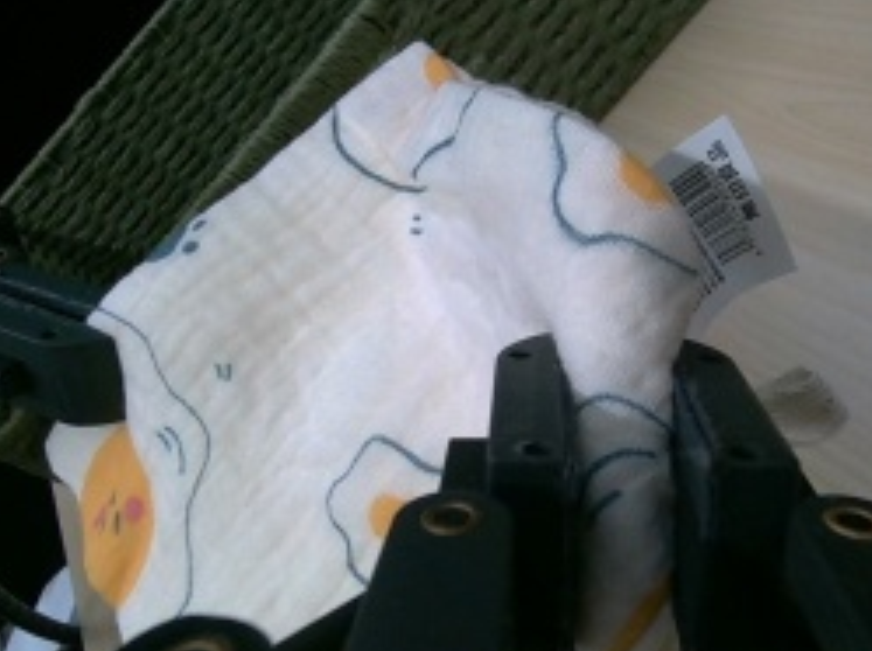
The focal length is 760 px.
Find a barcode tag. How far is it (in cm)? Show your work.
Position in the image: (709, 173)
Opposite edges: (680, 147), (741, 292)
Apparent span = sqrt((741 - 680)^2 + (292 - 147)^2) = 157 px
Real span ≈ 3.5 cm
Distance = focal length * real span / apparent span = 760 * 3.5 / 157 = 16.9 cm
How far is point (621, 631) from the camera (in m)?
0.09
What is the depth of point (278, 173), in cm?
17.3
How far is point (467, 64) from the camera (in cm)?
32.7
